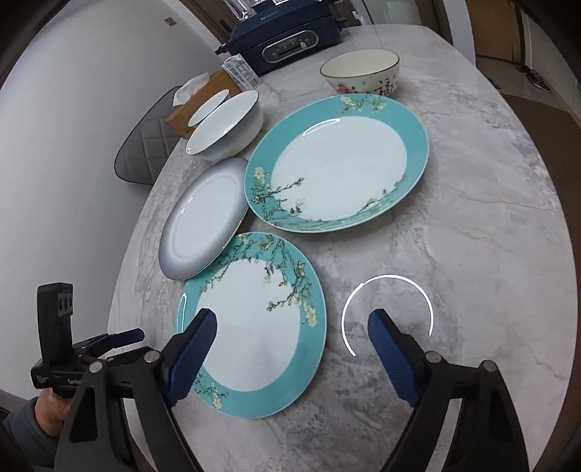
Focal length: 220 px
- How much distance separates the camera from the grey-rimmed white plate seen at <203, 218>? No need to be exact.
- About 32 cm.
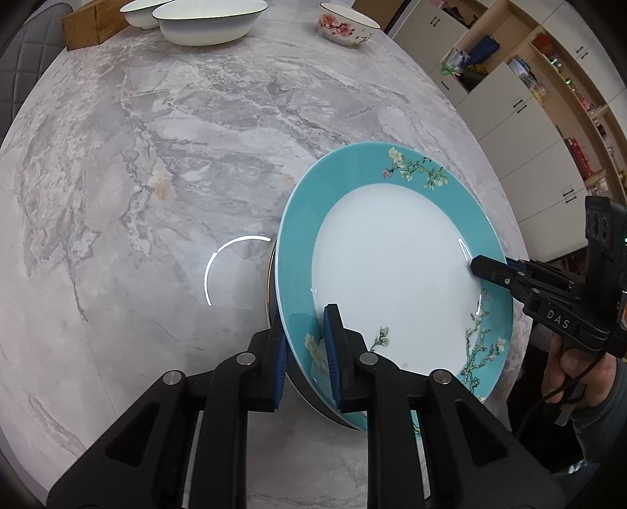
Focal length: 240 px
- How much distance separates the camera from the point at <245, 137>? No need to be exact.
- About 19 cm.
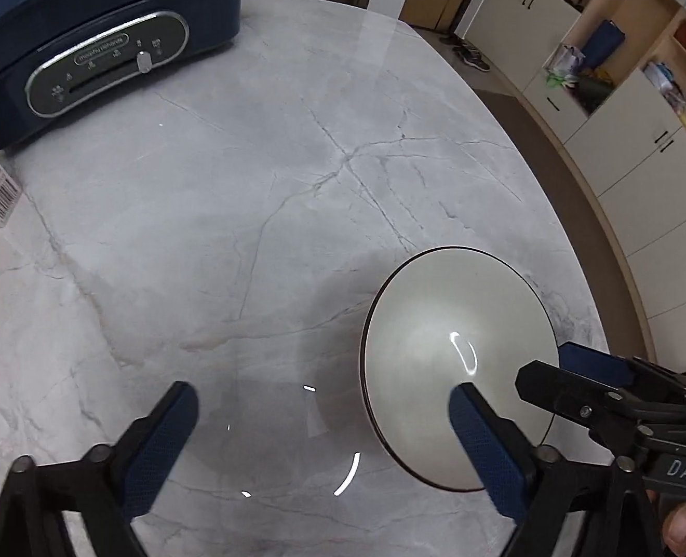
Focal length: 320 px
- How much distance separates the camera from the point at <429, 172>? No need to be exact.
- About 26 cm.
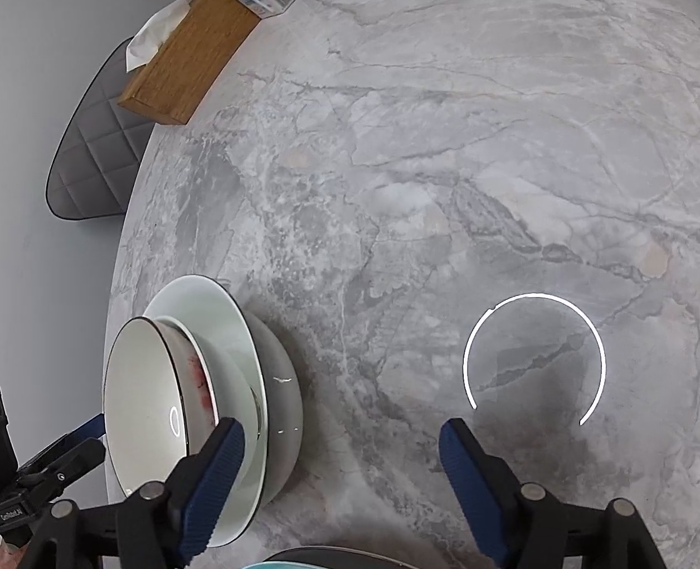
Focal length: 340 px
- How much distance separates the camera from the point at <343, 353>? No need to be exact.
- About 19 cm.
